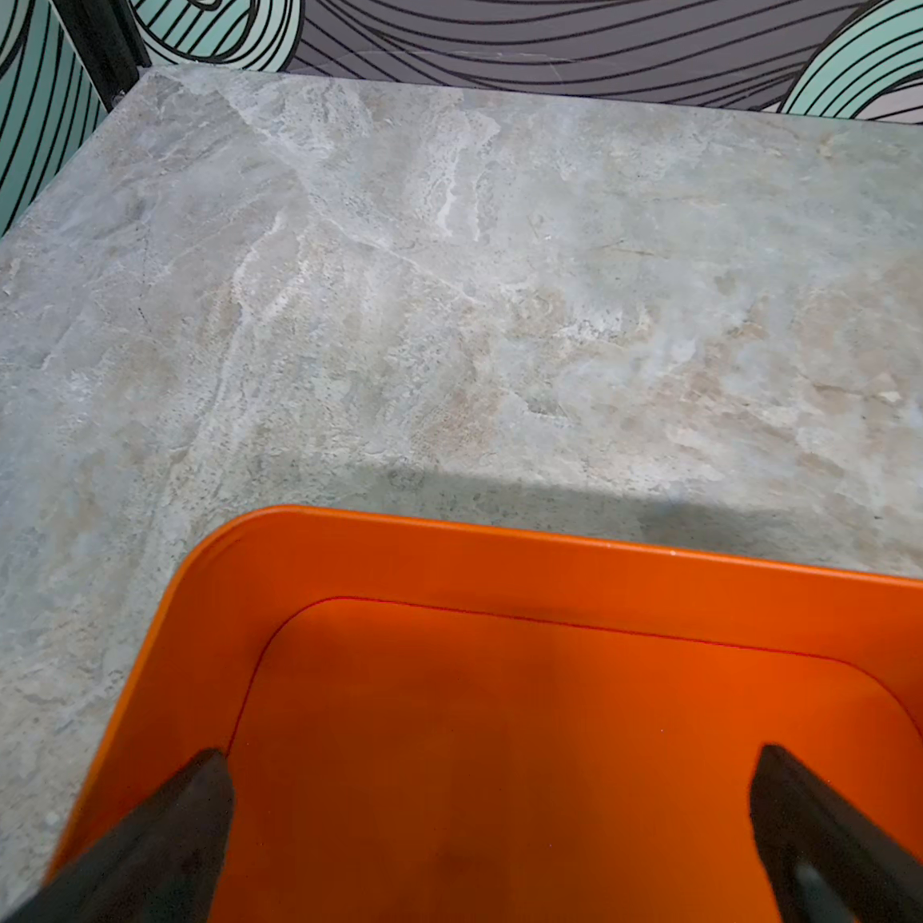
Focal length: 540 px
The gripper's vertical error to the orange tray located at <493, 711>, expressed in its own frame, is 0.03 metres down.
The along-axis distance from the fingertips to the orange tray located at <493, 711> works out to 0.04 metres.
